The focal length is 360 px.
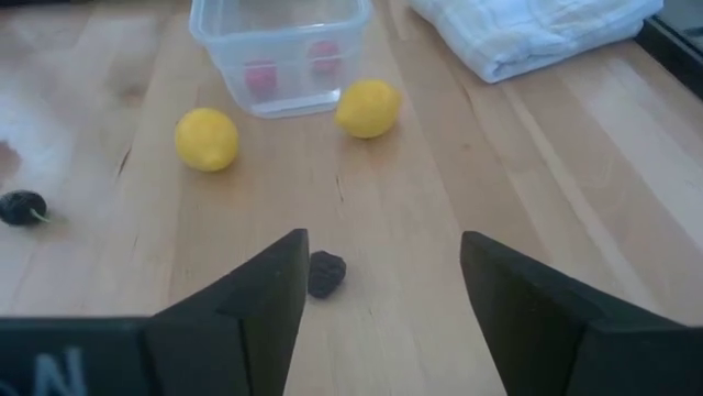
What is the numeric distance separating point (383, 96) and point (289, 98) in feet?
0.253

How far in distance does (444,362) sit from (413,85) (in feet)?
0.757

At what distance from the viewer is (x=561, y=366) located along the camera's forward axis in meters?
0.062

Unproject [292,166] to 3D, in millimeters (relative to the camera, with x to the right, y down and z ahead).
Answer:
(-45, -24, 271)

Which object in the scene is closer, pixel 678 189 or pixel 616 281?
pixel 616 281

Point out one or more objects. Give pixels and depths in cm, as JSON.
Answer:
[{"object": "folded white checked cloth", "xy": [527, 31], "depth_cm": 30.4}]

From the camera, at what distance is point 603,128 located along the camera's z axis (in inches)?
11.14

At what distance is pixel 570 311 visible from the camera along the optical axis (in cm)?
6.1

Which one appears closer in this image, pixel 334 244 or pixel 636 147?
pixel 334 244

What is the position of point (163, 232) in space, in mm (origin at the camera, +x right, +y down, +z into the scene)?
(-128, 23, 241)

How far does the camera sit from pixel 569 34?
30.5 centimetres

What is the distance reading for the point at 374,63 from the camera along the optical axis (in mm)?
343

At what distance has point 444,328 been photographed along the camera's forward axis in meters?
0.198

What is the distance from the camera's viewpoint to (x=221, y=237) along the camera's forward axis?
23.8 centimetres

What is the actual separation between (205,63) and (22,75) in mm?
184

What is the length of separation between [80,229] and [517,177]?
0.309 metres

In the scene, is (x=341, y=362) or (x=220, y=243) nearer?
(x=341, y=362)

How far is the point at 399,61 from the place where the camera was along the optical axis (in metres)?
0.344
